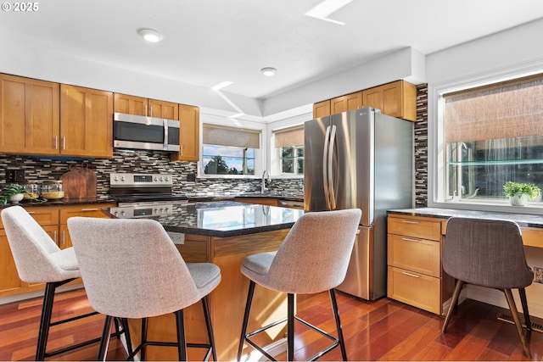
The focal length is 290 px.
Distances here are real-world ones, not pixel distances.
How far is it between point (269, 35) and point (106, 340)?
8.54 feet

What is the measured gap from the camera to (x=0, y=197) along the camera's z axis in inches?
113

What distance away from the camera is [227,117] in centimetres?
465

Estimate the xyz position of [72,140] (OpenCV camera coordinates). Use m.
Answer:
(-2.18, -0.45, 3.20)

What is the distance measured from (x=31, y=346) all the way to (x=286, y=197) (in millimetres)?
2872

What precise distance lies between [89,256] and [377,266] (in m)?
2.46

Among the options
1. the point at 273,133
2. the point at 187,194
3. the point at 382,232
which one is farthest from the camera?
the point at 273,133

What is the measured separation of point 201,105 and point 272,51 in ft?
5.13

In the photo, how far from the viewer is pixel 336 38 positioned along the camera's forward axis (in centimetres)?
277

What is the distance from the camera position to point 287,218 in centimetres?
167

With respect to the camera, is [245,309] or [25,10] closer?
[245,309]

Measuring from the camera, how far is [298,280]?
128cm

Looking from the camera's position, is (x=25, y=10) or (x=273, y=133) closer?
(x=25, y=10)

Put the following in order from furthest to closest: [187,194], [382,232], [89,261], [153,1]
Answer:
[187,194] → [382,232] → [153,1] → [89,261]

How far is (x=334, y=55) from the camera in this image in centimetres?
314

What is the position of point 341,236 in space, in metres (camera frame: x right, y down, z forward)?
(0.32, 0.25, 1.32)

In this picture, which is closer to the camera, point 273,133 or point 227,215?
point 227,215

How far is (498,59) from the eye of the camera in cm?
263

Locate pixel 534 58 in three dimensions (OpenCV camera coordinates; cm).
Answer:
(220, -103, 244)

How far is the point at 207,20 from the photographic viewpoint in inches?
97.3

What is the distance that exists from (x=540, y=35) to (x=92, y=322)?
430cm

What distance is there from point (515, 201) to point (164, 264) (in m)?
2.91

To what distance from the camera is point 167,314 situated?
1.58m
